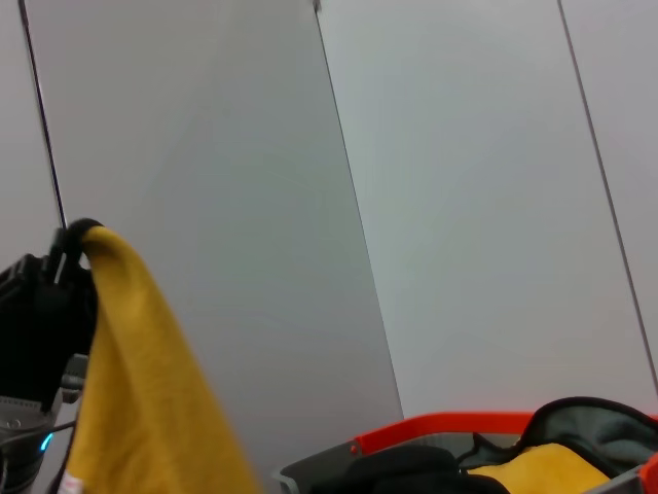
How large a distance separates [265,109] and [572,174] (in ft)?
1.446

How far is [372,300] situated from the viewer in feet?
2.927

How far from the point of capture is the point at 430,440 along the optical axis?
75.9 cm

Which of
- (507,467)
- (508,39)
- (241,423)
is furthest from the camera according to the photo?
(241,423)

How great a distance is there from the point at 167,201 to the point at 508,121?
435mm

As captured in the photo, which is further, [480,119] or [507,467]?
[480,119]

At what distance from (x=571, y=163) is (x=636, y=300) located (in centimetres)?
14.9

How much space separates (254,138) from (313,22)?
21.6cm

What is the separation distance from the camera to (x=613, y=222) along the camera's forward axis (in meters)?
0.605

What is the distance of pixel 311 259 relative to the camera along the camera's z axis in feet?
2.850

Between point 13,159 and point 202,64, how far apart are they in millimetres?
272

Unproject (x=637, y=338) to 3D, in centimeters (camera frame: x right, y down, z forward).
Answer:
(28.5, 8.4, 59.4)

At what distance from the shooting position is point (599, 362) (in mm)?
625

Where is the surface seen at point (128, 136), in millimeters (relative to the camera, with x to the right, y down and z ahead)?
(-269, -146, 811)

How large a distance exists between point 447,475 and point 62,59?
0.676 m

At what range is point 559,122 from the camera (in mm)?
643

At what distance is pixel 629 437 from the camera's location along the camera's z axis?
54.6 centimetres

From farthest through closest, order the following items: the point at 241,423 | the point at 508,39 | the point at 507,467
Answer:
the point at 241,423, the point at 508,39, the point at 507,467

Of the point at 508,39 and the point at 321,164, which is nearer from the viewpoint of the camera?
the point at 508,39

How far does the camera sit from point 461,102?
746 mm

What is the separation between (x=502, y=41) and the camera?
0.694 metres

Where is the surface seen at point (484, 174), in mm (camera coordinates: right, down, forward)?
(173, -87, 725)
